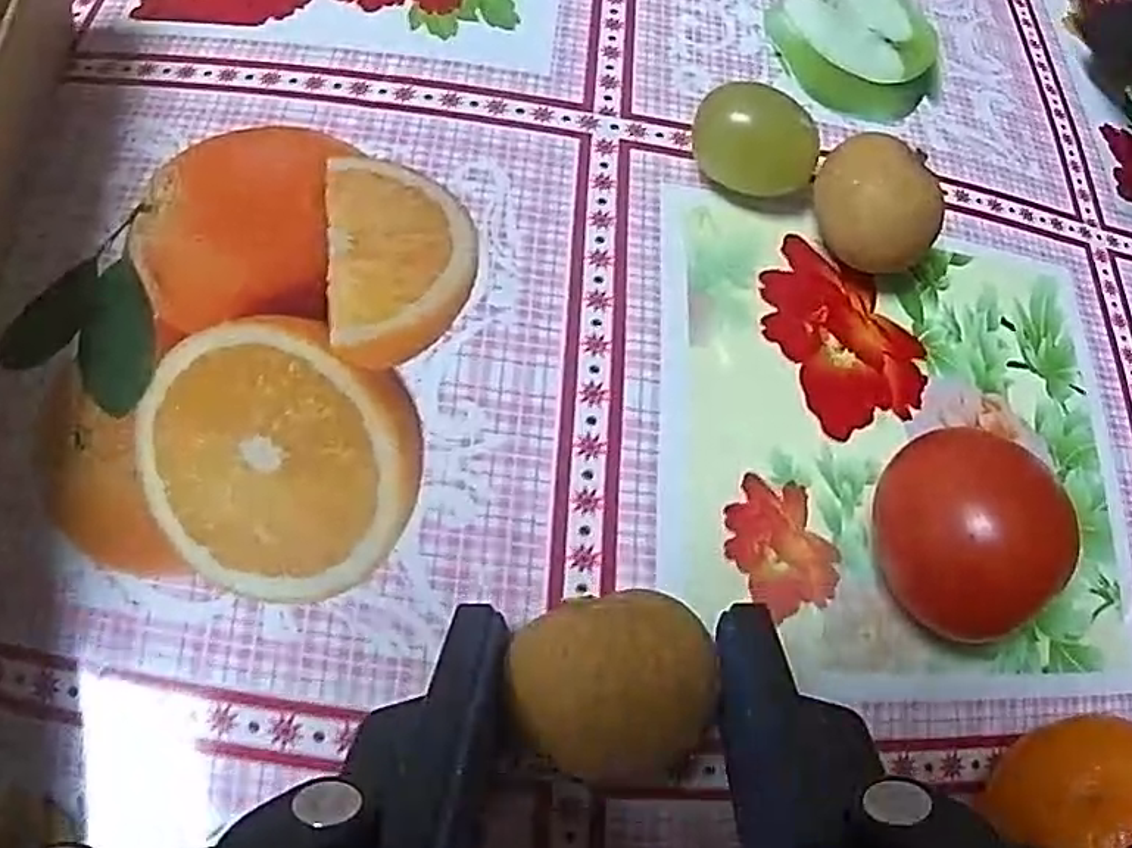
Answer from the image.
Of the green grape near (x=755, y=139) and the brown round fruit near (x=617, y=677), which sits deeper in the scene?
the green grape
I'd like to know the distance between the brown round fruit near (x=617, y=677) and the green grape near (x=755, y=139).
4.1in
Tell me how wide the green grape near (x=755, y=139) is.
1.0in
If I'm looking through this camera, how far away is the tomato near (x=976, y=532)?
5.0in
